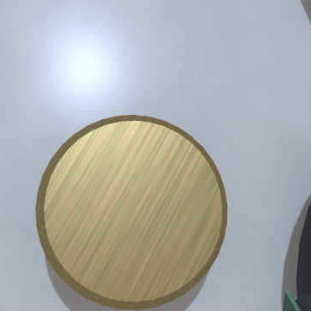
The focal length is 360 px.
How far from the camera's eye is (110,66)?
20.1 centimetres

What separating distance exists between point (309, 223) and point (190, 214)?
0.220 feet

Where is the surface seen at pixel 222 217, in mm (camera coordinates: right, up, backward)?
(30, -27, -159)

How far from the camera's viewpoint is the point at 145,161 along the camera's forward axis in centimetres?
15.8

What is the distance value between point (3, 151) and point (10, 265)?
5.7 cm

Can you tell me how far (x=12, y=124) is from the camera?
0.185 m

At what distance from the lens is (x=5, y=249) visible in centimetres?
17.3

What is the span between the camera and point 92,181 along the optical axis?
15.2 cm

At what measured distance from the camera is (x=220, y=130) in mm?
205

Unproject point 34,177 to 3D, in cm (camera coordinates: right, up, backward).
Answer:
(-6.2, -1.1, -18.2)

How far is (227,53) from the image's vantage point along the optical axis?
0.215m

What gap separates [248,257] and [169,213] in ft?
0.214

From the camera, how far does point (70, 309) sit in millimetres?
173

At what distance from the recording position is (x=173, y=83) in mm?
206

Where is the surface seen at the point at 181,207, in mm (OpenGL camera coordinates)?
(11, -23, -157)
